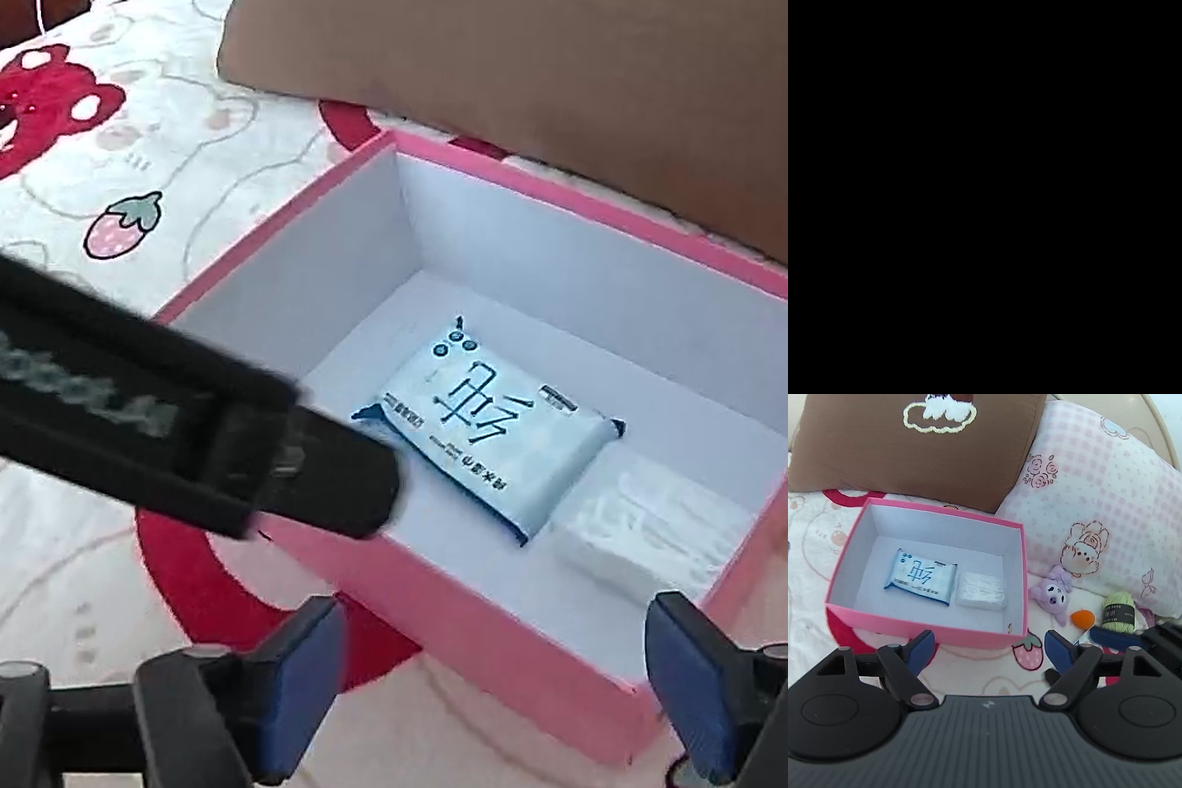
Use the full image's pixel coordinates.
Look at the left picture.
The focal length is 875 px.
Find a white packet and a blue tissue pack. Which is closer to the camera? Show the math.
White packet: pixel (649, 528), depth: about 37.3 cm
Blue tissue pack: pixel (491, 435), depth: about 41.9 cm
Comparison: 37.3 < 41.9
Closer to the camera: white packet
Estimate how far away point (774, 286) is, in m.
0.36
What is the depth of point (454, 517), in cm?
41.3
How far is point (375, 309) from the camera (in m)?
0.50
